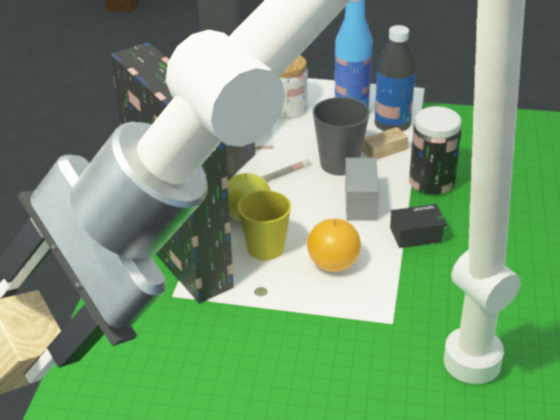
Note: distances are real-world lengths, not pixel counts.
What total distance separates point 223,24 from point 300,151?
1449 millimetres

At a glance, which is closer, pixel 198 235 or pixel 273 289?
pixel 198 235

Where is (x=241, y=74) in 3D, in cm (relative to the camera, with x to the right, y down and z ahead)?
(-2.3, -7.9, 54.4)

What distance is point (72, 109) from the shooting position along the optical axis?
10.220 ft

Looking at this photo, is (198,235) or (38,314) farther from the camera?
(198,235)

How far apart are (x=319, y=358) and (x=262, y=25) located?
65.8 cm

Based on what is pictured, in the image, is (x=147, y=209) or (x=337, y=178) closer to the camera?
(x=147, y=209)

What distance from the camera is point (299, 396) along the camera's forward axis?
111.2 centimetres

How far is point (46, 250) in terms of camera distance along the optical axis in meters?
0.69

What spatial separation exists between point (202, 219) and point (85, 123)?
198.2 centimetres

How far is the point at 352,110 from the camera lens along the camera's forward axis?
146.3cm

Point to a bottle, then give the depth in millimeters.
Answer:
(395, 82), 1496 millimeters

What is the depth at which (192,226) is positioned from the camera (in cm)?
115.7

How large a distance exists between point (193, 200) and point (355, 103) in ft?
2.88

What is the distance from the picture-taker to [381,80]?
150.9 centimetres

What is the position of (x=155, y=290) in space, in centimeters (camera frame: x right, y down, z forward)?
(-8.3, 5.4, 62.7)

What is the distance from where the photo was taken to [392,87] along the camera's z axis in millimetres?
1502

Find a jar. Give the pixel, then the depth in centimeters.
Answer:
(435, 150), 136.4 centimeters

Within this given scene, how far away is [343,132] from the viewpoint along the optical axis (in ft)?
4.59
